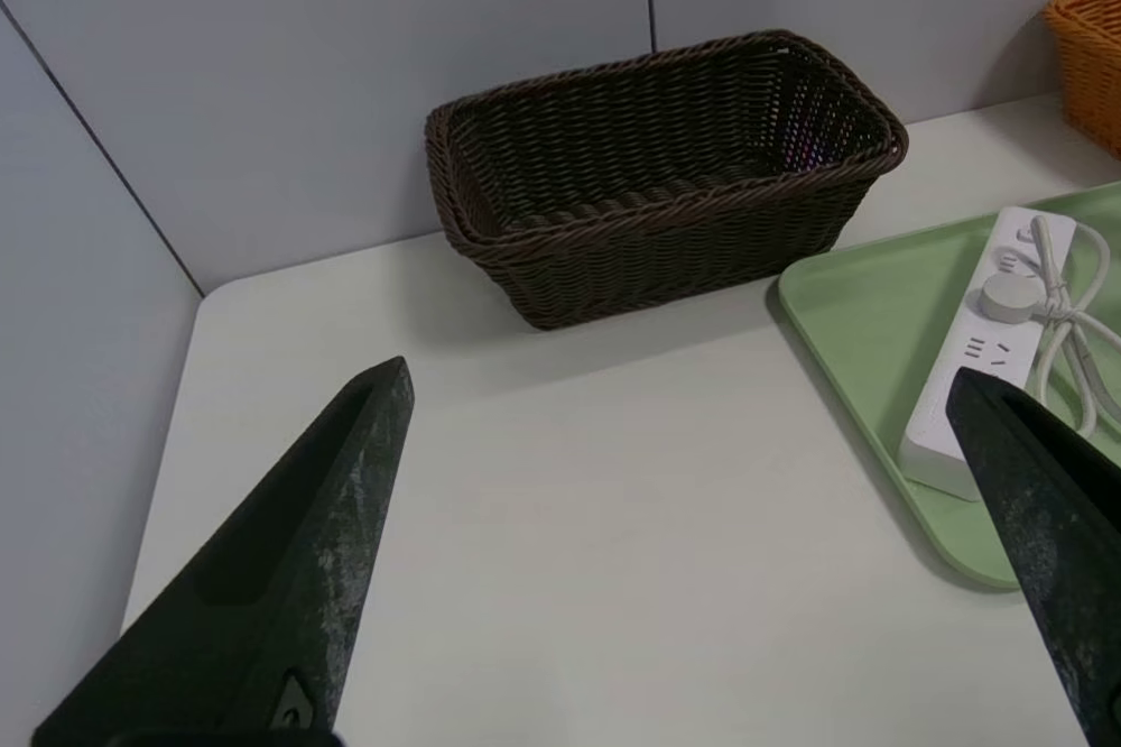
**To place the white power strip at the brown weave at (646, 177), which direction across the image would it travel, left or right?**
Left.

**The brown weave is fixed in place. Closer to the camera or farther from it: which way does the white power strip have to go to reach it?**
Farther.

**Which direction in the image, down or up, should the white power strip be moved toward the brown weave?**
Up.

